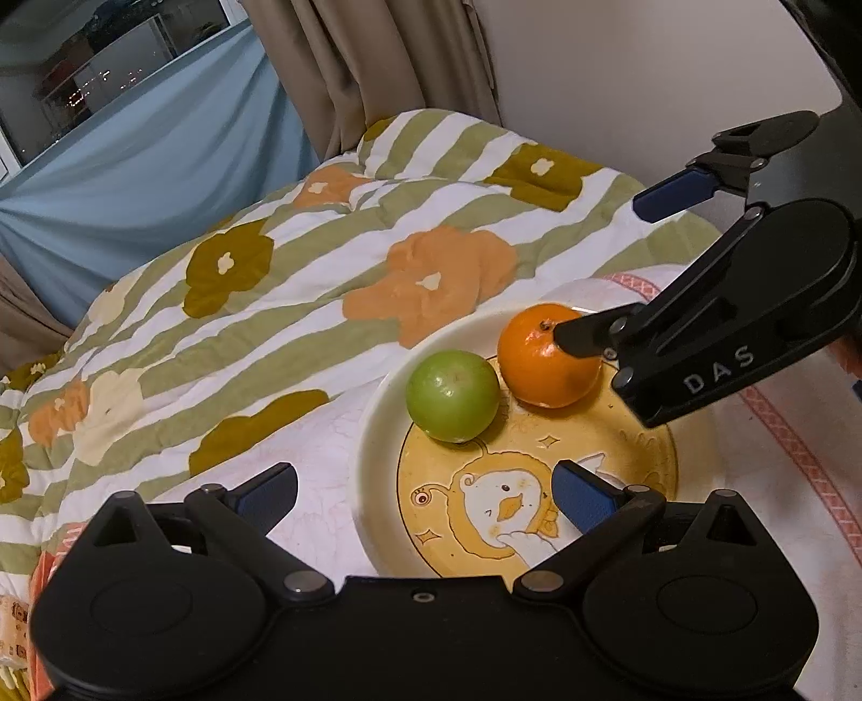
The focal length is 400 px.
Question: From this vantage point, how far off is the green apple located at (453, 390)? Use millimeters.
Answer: 214

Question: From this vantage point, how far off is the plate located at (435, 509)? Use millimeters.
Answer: 219

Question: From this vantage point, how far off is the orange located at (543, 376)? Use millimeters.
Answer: 212

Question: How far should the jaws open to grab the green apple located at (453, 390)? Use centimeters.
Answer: 5.2

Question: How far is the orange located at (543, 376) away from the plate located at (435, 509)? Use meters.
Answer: 0.095

